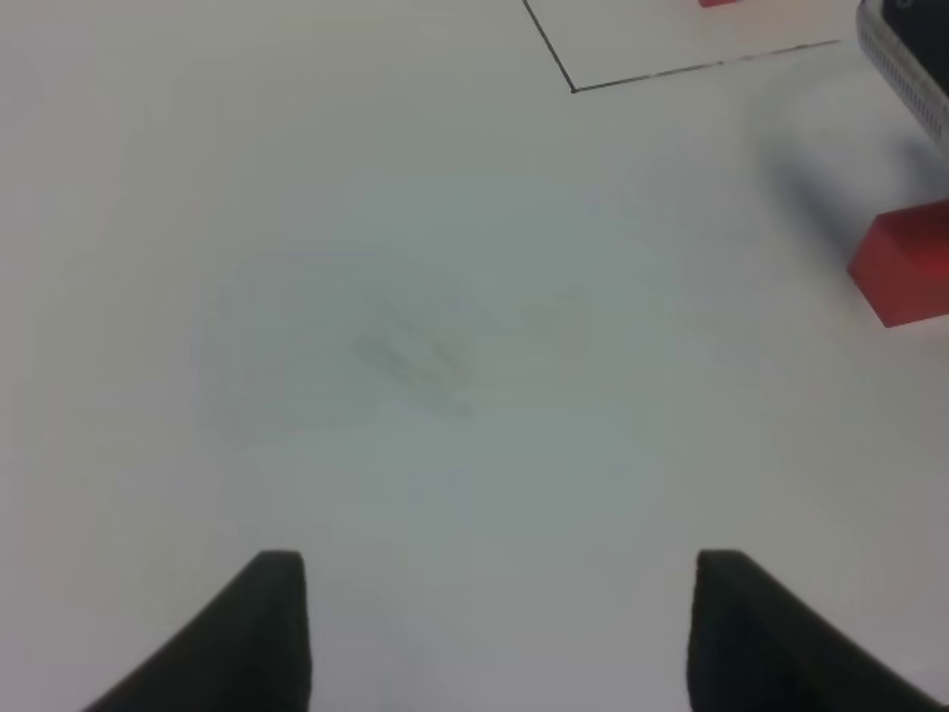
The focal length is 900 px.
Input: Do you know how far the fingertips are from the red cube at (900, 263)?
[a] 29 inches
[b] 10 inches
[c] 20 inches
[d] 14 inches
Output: d
